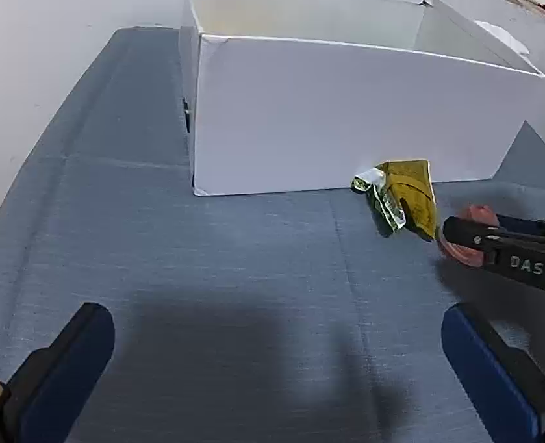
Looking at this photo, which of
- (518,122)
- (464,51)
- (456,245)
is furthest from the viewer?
(464,51)

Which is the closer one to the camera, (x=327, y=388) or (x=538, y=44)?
(x=327, y=388)

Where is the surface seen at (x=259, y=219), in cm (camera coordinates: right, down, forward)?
(-0.9, -0.1, 27.5)

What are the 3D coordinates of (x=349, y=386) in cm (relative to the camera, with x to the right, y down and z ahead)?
(4.1, 9.0, 20.1)

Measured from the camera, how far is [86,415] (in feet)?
0.55

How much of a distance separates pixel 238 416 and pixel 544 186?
0.39 metres

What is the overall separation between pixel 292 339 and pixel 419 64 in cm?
18.8

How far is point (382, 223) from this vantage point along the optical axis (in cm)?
29.0

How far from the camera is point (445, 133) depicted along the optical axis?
0.29 meters

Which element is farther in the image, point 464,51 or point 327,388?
point 464,51

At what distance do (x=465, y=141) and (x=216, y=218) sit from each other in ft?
0.69

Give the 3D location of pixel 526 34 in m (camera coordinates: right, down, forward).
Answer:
(0.466, -0.333, 0.565)

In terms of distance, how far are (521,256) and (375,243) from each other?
0.368 feet

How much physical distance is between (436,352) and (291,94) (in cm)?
18.0

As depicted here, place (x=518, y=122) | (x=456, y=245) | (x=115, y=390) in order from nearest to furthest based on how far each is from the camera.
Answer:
(x=115, y=390) < (x=456, y=245) < (x=518, y=122)

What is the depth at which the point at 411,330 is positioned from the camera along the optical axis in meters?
0.23

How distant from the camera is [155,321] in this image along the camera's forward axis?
21.2cm

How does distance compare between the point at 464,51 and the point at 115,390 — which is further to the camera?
the point at 464,51

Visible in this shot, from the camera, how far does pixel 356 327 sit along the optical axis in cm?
22.9

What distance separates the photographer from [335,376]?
205mm

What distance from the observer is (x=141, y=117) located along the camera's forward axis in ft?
1.11

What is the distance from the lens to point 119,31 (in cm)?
47.3

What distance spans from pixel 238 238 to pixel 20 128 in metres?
0.60
